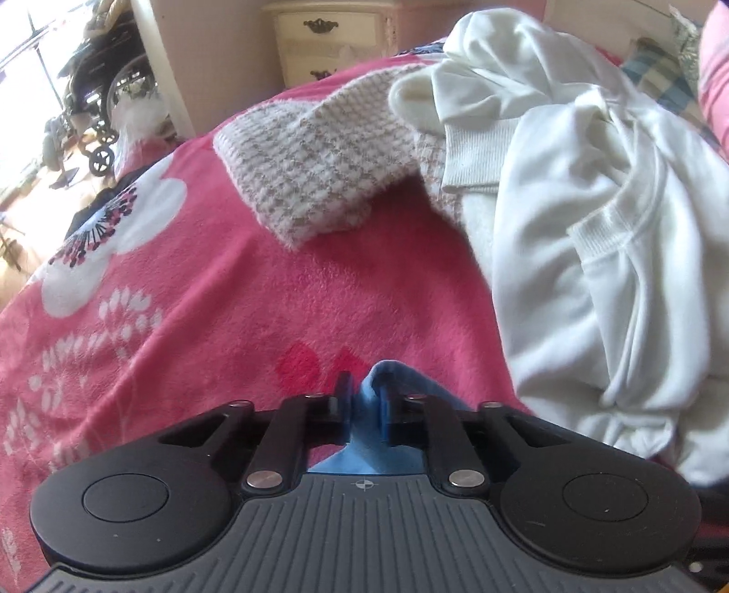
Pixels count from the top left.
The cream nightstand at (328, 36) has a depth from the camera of 0.787 meters.
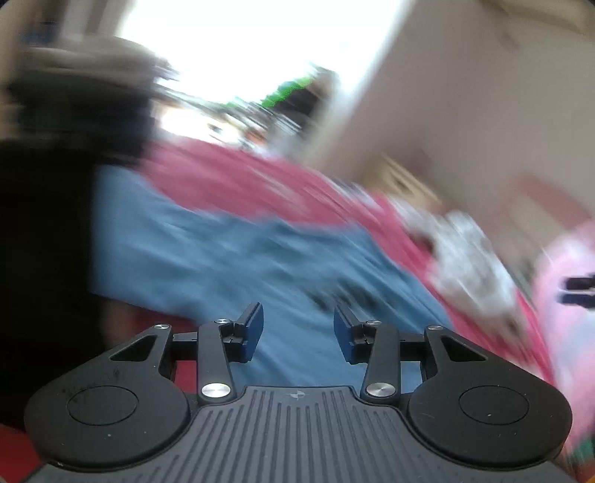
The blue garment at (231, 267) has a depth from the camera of 0.312 meters.
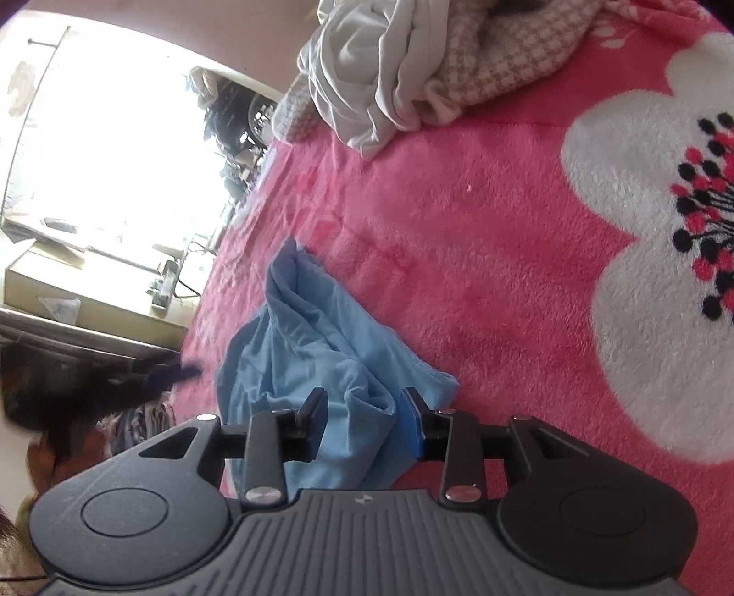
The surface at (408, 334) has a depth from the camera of 0.216 meters.
